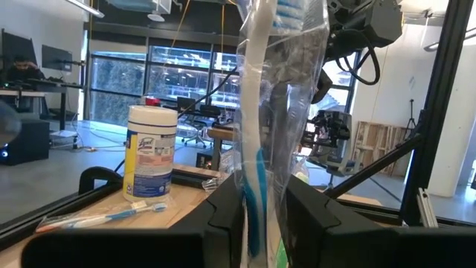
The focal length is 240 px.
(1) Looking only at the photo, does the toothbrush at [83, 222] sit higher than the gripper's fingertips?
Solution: No
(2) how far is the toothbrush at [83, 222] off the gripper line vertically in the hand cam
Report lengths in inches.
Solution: 9 inches down
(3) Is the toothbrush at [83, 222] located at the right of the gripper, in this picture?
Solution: No
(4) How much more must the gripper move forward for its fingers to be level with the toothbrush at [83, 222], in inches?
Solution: About 10 inches
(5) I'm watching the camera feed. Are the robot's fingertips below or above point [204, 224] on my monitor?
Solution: Above
